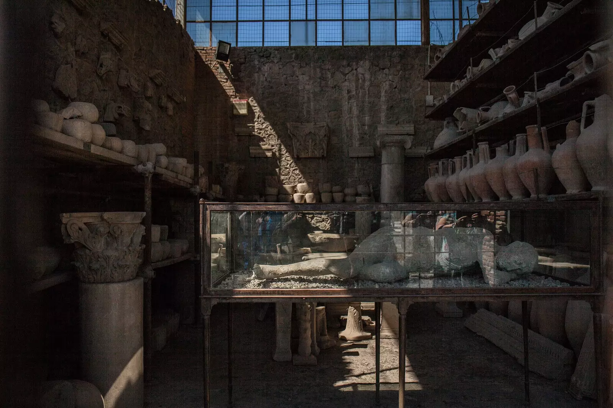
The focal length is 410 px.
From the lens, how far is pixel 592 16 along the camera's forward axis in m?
3.84

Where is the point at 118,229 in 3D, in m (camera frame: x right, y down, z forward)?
(-1.71, 0.24, 3.70)

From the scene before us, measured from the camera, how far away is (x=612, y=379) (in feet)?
9.37

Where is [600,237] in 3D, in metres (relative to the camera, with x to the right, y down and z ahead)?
(2.11, 0.24, 2.90)

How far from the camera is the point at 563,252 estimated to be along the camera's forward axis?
3.01m

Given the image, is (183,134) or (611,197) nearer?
(611,197)

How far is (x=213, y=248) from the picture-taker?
2990 millimetres

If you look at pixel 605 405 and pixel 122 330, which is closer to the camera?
pixel 605 405

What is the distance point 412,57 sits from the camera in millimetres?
10914

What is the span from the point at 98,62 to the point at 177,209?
7.93 feet

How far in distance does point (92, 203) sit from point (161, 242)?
106 centimetres

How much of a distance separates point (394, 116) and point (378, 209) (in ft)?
28.0

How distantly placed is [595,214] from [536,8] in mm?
3285

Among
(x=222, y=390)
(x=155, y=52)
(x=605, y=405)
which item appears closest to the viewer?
(x=605, y=405)

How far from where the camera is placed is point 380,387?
4.23m

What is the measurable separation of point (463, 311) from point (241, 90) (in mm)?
7838

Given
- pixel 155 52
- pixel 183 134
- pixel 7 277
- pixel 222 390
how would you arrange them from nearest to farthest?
pixel 7 277
pixel 222 390
pixel 155 52
pixel 183 134

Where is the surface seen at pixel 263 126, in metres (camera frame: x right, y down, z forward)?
(-1.16, -2.10, 10.99)

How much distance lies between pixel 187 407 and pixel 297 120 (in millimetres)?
8388

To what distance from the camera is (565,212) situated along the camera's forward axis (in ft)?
9.80

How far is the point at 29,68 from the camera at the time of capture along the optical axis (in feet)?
4.09

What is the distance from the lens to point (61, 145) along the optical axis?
2938 mm
